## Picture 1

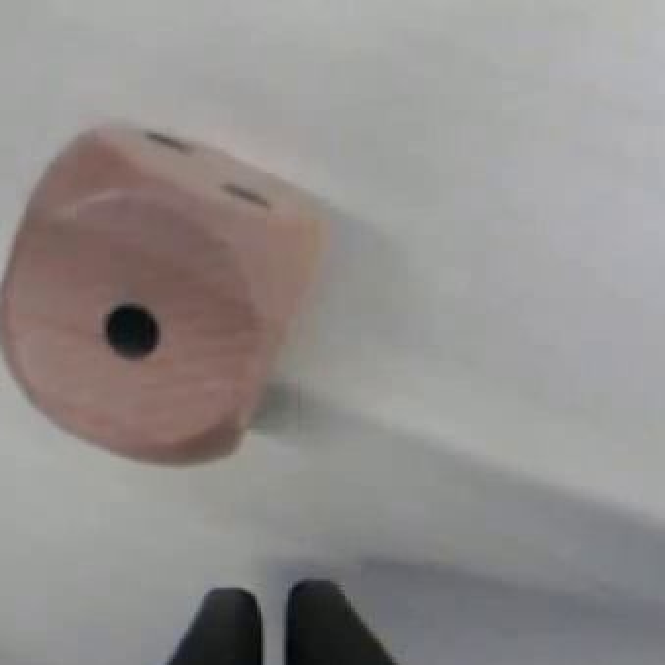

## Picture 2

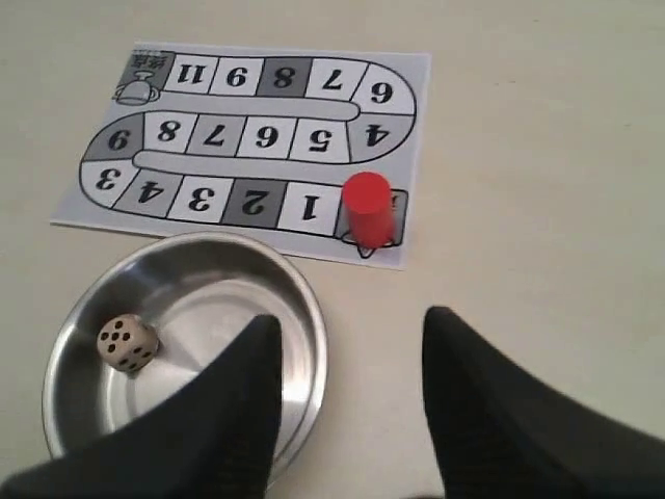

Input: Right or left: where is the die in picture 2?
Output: Left.
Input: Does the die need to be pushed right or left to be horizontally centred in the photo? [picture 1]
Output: Right.
